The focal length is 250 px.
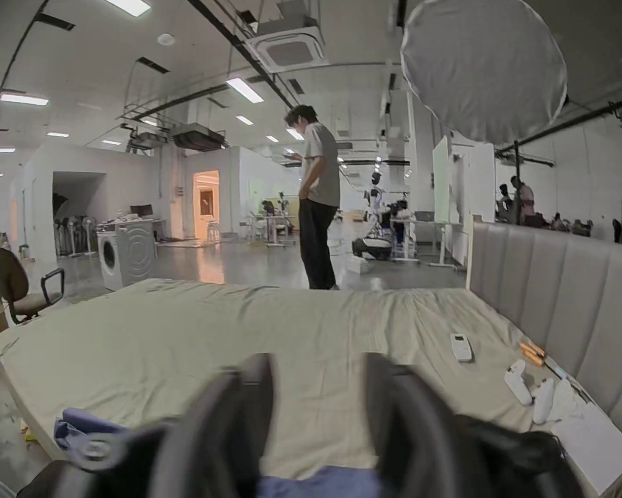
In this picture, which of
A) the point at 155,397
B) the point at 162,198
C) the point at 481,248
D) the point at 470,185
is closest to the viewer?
the point at 155,397

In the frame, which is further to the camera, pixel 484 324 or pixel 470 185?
pixel 470 185

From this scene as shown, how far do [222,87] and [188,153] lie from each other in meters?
3.824

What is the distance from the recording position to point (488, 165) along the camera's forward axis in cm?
224.1

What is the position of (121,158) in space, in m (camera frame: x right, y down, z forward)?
(-5.866, -2.794, 5.817)

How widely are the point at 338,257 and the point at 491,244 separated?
12.221 ft

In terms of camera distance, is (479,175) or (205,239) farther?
(205,239)

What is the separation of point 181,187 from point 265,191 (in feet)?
9.602

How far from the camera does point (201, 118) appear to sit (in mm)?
6711

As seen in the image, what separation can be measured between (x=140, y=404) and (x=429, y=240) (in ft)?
19.826

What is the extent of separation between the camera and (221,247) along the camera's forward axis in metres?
6.003

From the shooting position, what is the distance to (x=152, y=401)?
0.401 metres

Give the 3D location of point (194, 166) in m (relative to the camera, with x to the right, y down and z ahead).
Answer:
(-3.939, -2.769, 7.398)

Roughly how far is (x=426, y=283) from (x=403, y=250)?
6.622 ft

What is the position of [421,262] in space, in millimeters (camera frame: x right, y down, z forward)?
(1895, 224, 3942)

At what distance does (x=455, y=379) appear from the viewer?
0.472m

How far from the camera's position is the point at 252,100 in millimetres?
4723

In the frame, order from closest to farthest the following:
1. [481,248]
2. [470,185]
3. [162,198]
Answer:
[481,248]
[470,185]
[162,198]

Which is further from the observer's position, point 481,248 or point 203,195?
point 203,195

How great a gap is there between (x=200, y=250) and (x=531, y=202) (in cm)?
681.1

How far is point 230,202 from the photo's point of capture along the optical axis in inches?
290.20

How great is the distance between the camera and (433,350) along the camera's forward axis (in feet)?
2.015

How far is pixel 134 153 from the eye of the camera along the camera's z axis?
6.338m
